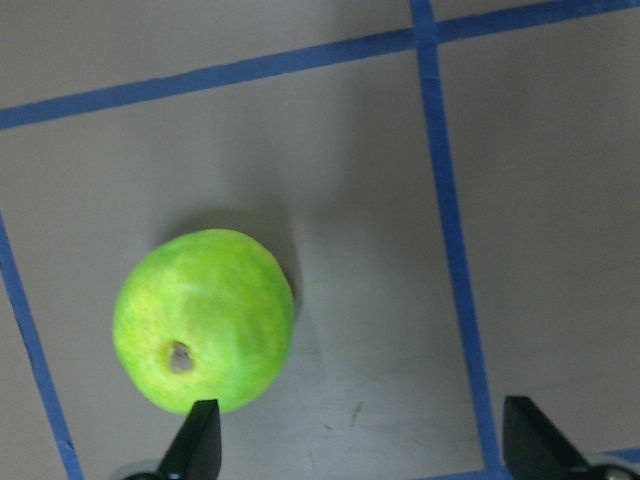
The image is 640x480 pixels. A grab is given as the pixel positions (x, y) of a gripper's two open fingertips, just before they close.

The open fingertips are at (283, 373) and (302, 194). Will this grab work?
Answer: No

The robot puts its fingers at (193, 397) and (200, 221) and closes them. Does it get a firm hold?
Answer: Yes

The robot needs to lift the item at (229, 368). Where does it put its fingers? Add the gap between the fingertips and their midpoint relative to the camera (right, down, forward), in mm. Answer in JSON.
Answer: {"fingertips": [[135, 252], [288, 372]], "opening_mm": 90, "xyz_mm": [-51, 33, 215]}

